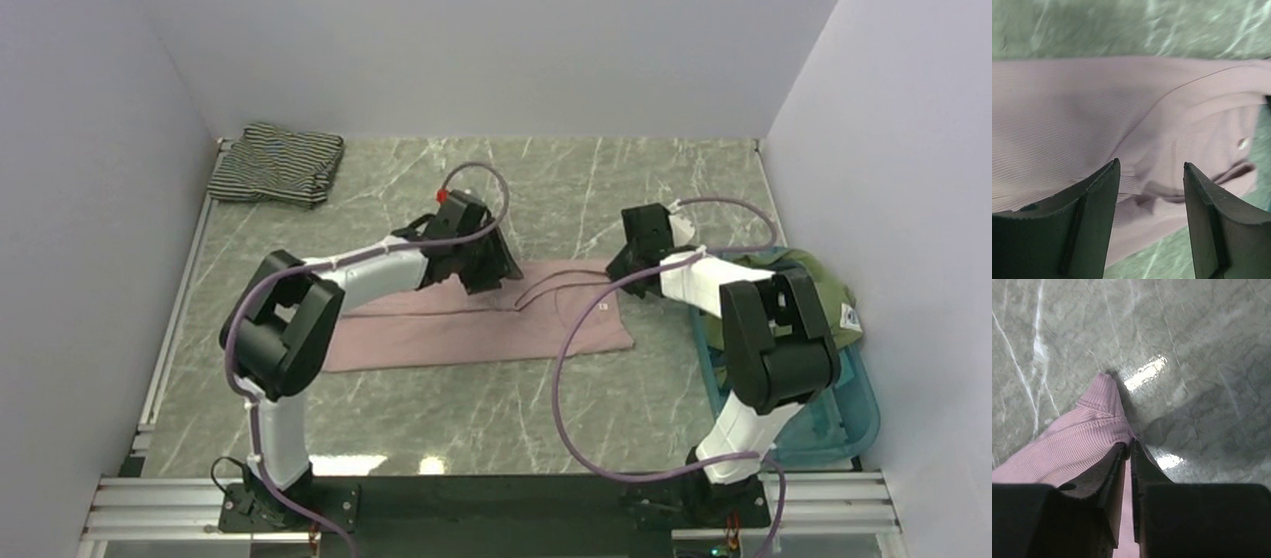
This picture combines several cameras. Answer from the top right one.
[INFO] jaw tips to the pink fabric at (1090, 107) forward along the tool axis: 1.5 in
[INFO] the pink fabric at (1090, 107) left-right relation to gripper: Left
